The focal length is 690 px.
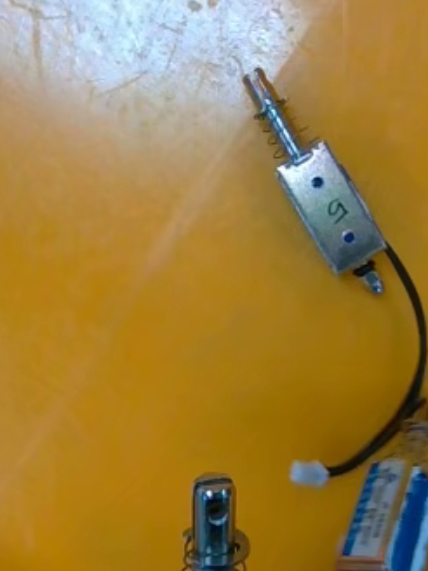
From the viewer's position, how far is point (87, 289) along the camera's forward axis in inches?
7.33

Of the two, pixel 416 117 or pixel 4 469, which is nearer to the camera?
pixel 416 117

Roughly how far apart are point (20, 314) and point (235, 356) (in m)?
0.06

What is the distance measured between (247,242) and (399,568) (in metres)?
0.09

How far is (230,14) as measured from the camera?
17.5 centimetres

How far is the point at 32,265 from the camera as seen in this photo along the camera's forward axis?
187mm

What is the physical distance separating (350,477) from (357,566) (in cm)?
3.1

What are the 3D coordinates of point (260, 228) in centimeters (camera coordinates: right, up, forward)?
(1.2, 1.4, 18.0)

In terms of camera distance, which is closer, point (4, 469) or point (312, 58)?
point (312, 58)

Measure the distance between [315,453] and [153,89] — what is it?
106 mm

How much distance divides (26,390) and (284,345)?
0.07 m

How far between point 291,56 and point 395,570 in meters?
0.13

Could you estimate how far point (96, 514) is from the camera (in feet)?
0.64

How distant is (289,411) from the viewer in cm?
18.5

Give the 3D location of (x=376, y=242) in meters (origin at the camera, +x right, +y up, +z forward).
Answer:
(0.039, 0.010, 0.164)

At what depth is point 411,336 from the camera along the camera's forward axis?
0.18 m

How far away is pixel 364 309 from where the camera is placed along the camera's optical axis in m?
0.18

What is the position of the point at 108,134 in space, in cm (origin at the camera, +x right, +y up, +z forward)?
(-2.7, 3.9, 18.1)

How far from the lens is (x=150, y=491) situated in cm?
19.1

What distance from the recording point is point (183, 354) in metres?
0.19

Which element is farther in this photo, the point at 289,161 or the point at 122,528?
the point at 122,528
